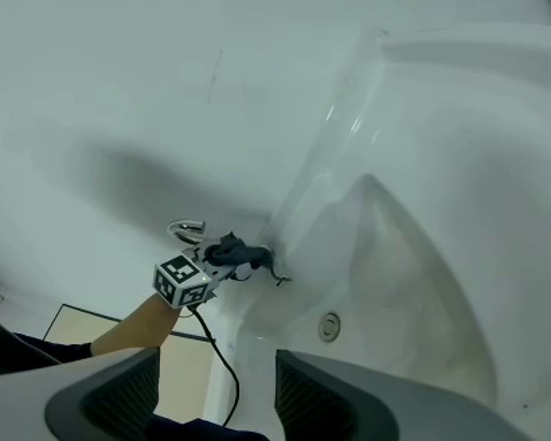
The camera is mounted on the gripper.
What's the camera's distance to the surface at (168, 157)?
=> 16 inches
From where this photo was taken, how far away is the surface at (141, 170)?
=> 16 inches
The surface at (355, 242) is how far from the camera?
=> 16 inches
